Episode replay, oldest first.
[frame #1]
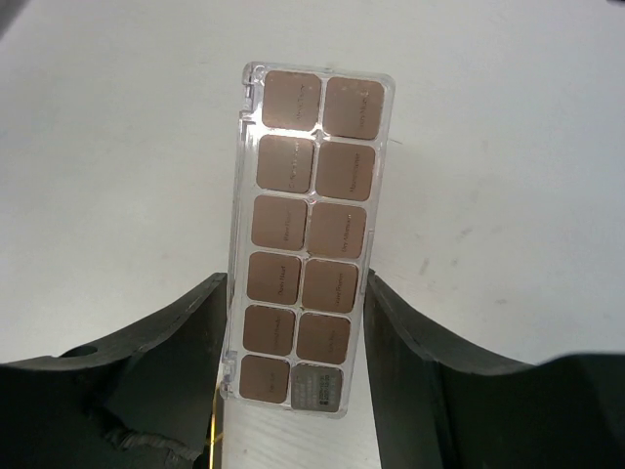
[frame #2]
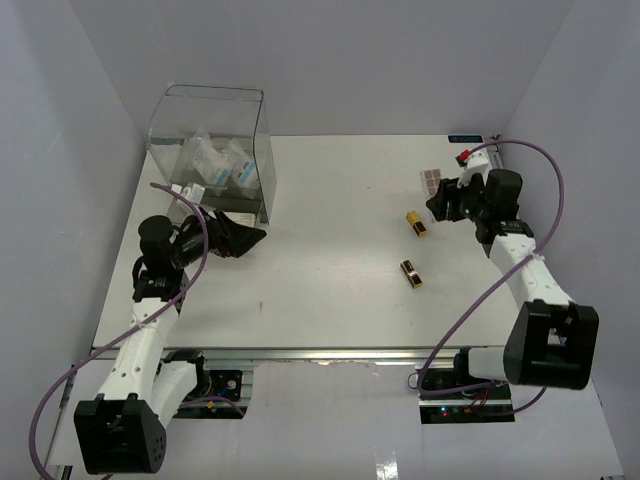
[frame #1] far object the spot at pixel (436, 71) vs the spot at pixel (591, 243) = The spot at pixel (436, 71)
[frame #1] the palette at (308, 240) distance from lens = 13.4 centimeters
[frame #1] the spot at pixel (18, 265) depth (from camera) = 34.1 centimeters
